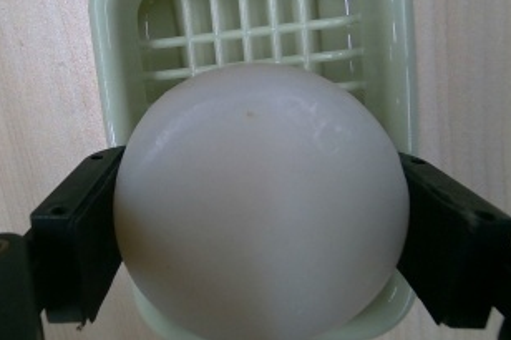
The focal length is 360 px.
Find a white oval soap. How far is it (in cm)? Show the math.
Position in the image: (262, 196)
Edges: (115, 203), (407, 203)
Size in the image = 407 - 115 = 292 px
Actual size ≈ 6.1 cm
Distance from the camera = focal length * actual size / size in the image = 360 * 6.1 / 292 = 7.5 cm
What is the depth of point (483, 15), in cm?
12.2
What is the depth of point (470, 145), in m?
0.130
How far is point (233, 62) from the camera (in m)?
0.112
